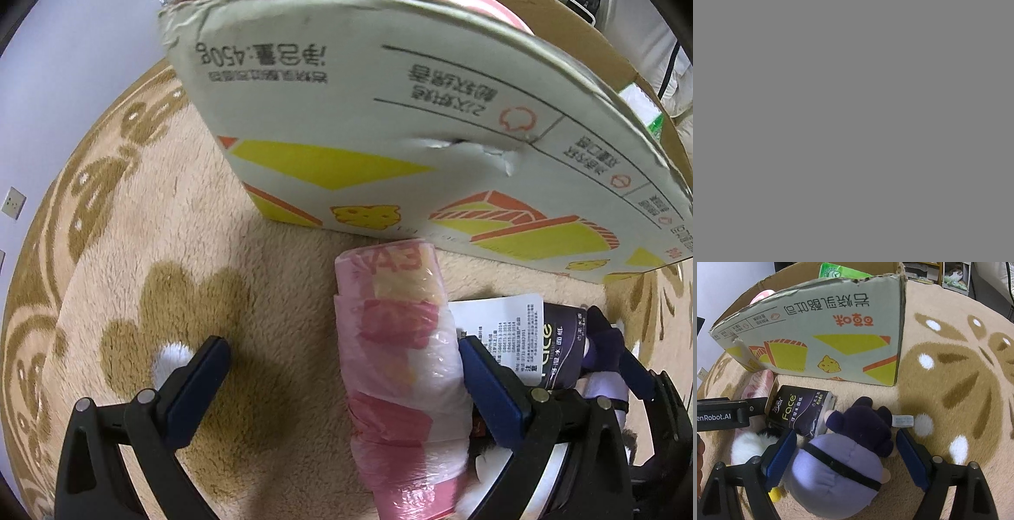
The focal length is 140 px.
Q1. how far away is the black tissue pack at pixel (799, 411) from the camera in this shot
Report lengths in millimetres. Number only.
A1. 124

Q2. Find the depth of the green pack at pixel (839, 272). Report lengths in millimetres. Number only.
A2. 92

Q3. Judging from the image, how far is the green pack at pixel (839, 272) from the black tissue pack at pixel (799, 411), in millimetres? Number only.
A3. 131

